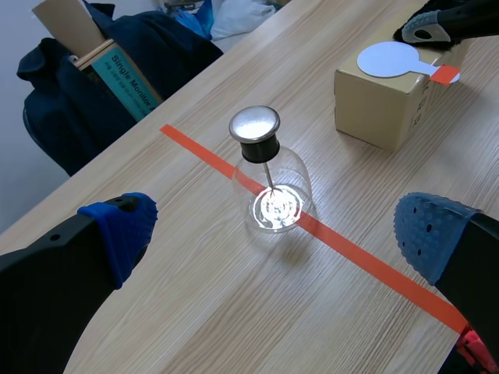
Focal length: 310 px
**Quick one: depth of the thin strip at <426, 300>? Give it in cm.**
approx. 30.8 cm

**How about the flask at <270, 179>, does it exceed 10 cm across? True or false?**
false

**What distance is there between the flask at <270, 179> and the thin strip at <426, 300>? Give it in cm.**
approx. 20.2 cm

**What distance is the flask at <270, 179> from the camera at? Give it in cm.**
approx. 33.6 cm

